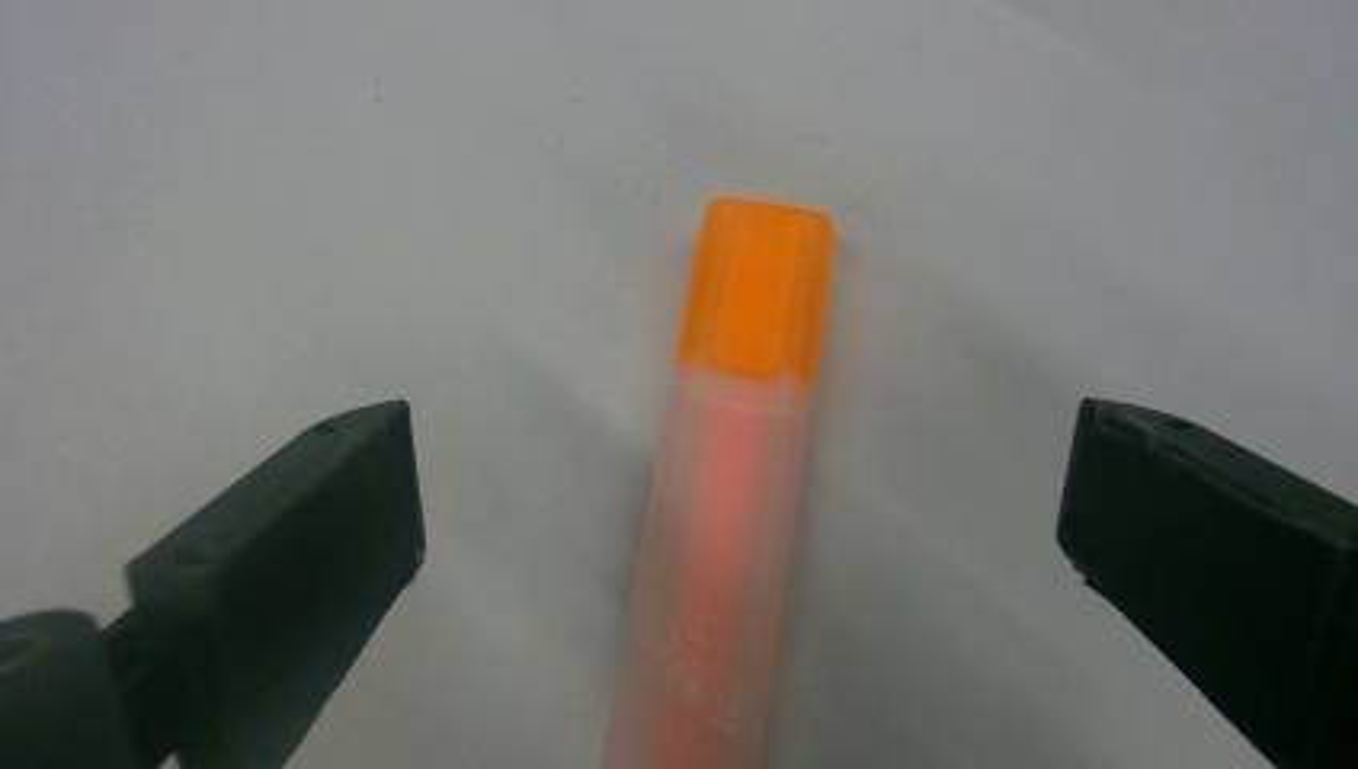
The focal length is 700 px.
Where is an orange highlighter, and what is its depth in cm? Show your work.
Pixel: (728, 546)
Endpoints: (656, 480), (798, 501)
Size in pixels = sqrt((798 - 656)^2 + (501 - 480)^2) = 144 px
Actual size ≈ 2.7 cm
Distance = focal length * actual size / size in pixels = 700 * 2.7 / 144 = 13.1 cm
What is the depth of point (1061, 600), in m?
0.127
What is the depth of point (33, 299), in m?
0.155
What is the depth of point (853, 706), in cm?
12.4
